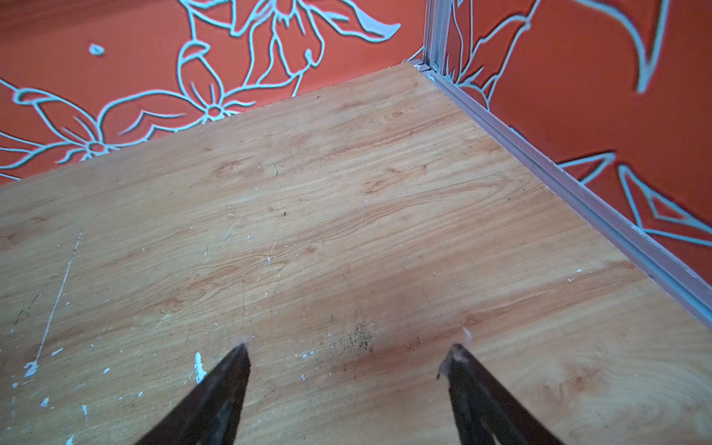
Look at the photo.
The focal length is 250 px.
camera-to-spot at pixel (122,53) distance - 0.405 m.
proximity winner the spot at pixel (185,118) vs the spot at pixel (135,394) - The spot at pixel (135,394).
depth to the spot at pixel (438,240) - 0.250 m.
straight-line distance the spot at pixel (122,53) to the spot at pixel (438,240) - 0.554 m.
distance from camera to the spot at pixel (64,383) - 0.222 m.
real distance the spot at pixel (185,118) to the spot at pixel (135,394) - 0.451 m.
